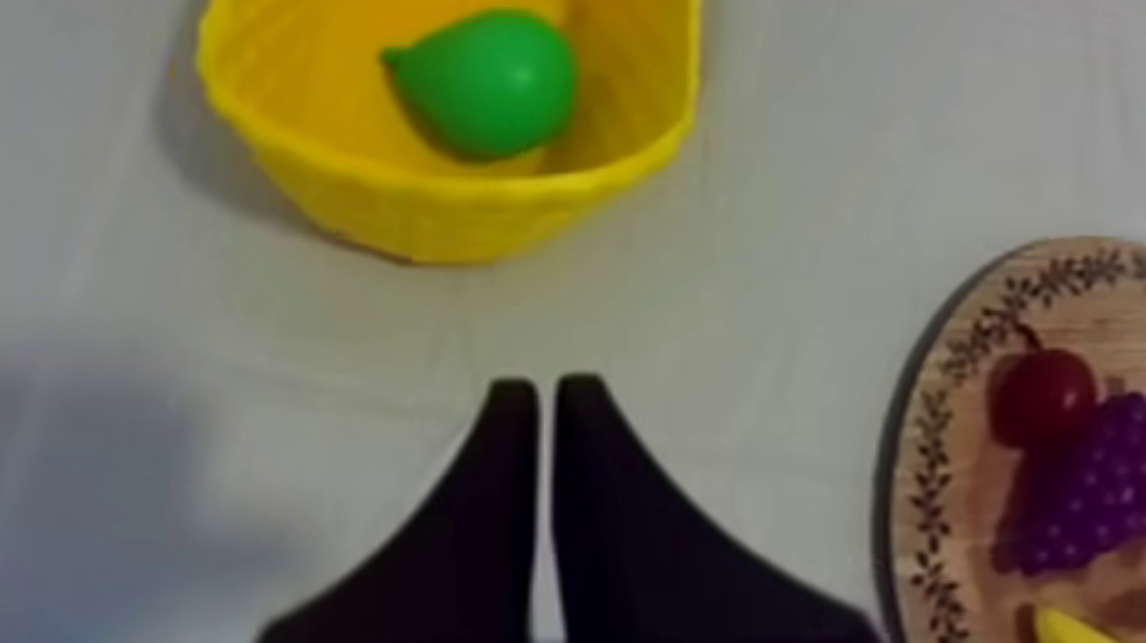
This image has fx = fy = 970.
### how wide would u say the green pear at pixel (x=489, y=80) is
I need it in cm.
8.2 cm

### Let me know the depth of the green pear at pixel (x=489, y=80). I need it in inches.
16.8 in

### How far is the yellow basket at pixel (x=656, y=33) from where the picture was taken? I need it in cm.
40.7 cm

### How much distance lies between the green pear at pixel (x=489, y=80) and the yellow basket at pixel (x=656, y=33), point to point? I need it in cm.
7.7 cm

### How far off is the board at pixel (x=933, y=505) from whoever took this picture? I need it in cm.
42.7 cm

